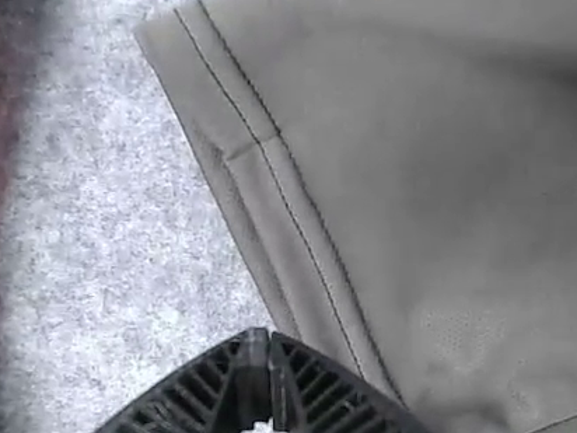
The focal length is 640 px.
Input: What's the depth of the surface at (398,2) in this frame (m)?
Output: It's about 0.178 metres away.
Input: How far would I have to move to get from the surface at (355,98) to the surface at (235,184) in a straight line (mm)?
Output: About 42 millimetres, straight-line.
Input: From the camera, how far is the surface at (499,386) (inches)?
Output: About 7.3 inches.
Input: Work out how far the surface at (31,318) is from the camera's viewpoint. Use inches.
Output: That's 7.8 inches.
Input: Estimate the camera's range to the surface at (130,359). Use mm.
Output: Somewhere near 195 millimetres.
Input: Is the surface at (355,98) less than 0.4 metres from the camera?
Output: yes
